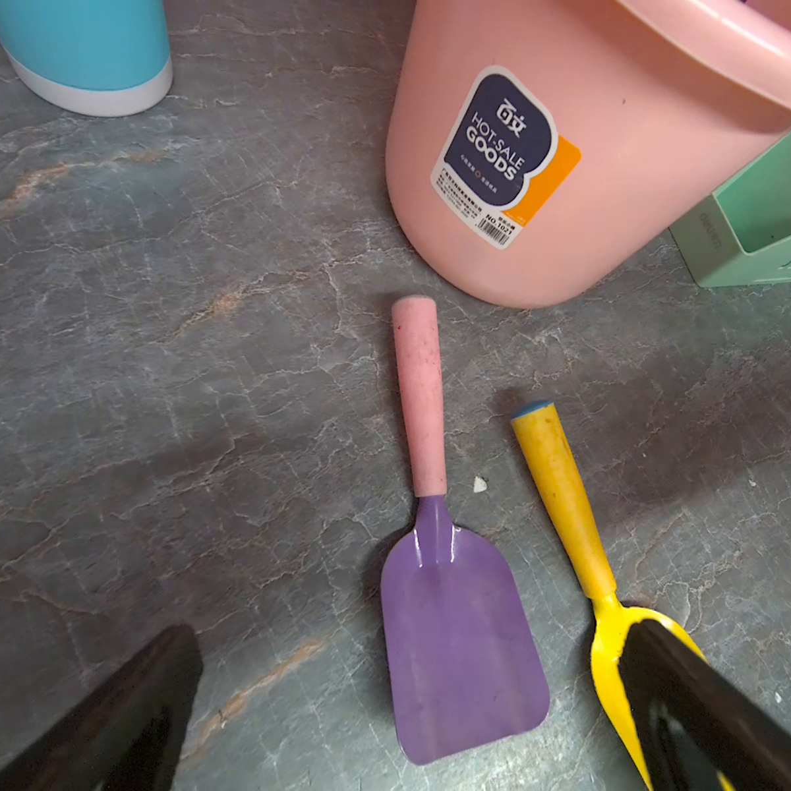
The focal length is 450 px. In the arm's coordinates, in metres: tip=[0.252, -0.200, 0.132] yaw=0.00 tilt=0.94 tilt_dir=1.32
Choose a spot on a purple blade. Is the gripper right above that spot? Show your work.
Purple blade: at (466, 671)
Where the gripper would land: (323, 625)
Gap right in the image ≈ 0.064 m
Gap up in the image ≈ -0.018 m
Image right, in the arm's axes = (cos(yaw), sin(yaw)) = (cos(0.00), sin(0.00)) = (1.000, 0.000)
Image up, in the arm's axes = (-sin(yaw), cos(yaw)) = (0.000, 1.000)
Move = gap right × image right + gap up × image up = 0.064 × (1.000, 0.000) + (-0.018) × (0.000, 1.000) = (0.064, -0.018) m
New position = tip + move = (0.252, -0.200) + (0.064, -0.018) = (0.316, -0.218) m
Length of the move = √(0.064² + (-0.018)²) = 0.066 m
Lined up (within 0.02 m)? 0.066 ≥ 0.02, so no
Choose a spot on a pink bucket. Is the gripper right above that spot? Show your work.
Pink bucket: at (576, 117)
Where the gripper would land: (323, 625)
Gap right in the image ≈ 0.061 m
Gap up in the image ≈ 0.164 m
Image right, in the arm's axes = (cos(yaw), sin(yaw)) = (cos(0.00), sin(0.00)) = (1.000, 0.000)
Image up, in the arm's axes = (-sin(yaw), cos(yaw)) = (0.000, 1.000)
Move = gap right × image right + gap up × image up = 0.061 × (1.000, 0.000) + 0.164 × (0.000, 1.000) = (0.061, 0.164) m
New position = tip + move = (0.252, -0.200) + (0.061, 0.164) = (0.313, -0.036) m
Length of the move = √(0.061² + 0.164²) = 0.175 m
Lined up (within 0.02 m)? 0.175 ≥ 0.02, so no
